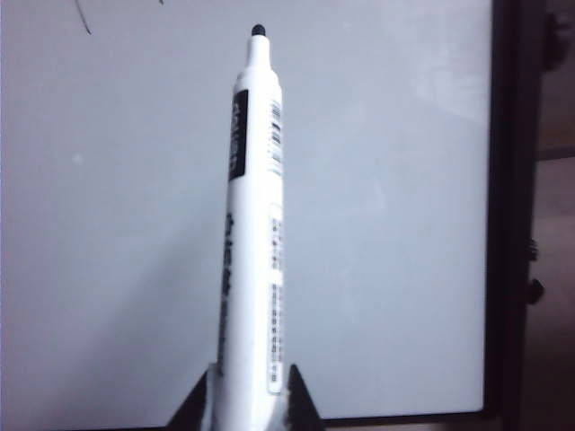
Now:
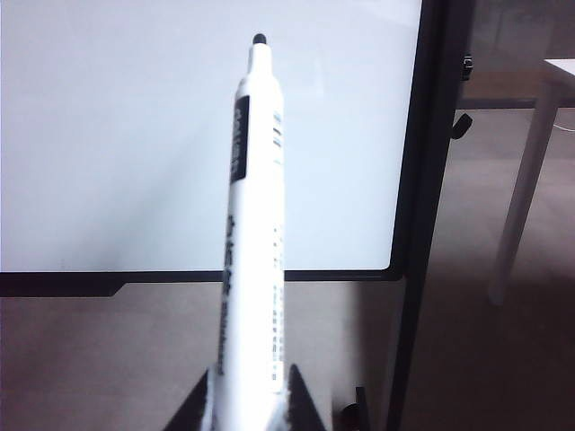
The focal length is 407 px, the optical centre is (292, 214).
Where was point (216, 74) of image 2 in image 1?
[323, 274]
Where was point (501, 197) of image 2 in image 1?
out of view
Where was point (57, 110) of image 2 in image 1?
[198, 308]
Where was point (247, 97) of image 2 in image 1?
moved
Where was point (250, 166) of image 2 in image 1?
moved
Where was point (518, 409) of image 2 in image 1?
out of view
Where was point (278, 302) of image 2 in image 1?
on the gripper
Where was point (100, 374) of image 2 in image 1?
out of view
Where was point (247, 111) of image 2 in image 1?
moved
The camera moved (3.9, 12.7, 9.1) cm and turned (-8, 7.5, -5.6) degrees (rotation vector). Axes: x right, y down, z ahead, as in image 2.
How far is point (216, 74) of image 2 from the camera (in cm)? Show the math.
Match in image 1: (323, 274)
Lens distortion: small
Without the rotation = (323, 274) rotated by (8, -7.5, 5.6) degrees = (266, 217)
Shift in y = 217 - 74 = 143 px
Pixels from centre = 217 - 214 = 3 px
Depth = (focal length · move down - pixels from centre · move ahead) / shift = (407 · 12.7 - 3 · 9.1) / 143 = (5168.9 - 27.3) / 143 = 5141.6 / 143 = 36.0 cm
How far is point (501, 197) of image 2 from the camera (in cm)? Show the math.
Match in image 1: out of view, so can't triangulate
Estimated depth ≈ 191.7 cm
